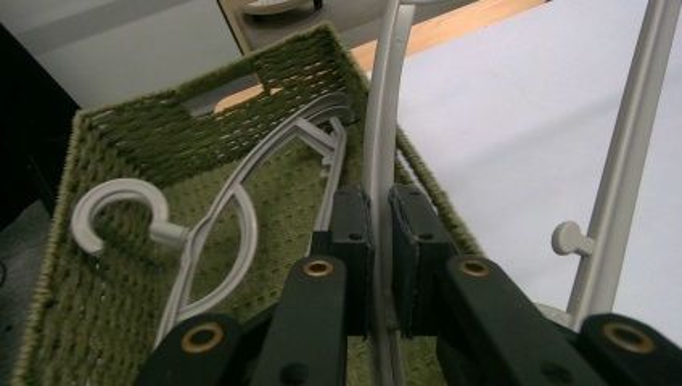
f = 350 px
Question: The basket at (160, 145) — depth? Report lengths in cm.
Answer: Around 37.3 centimeters.

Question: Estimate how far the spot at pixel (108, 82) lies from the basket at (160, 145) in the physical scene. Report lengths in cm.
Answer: Around 117.4 centimeters.

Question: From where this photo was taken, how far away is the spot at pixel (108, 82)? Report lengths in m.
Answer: Around 1.274 meters.

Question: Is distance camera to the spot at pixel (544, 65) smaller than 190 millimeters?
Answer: No.

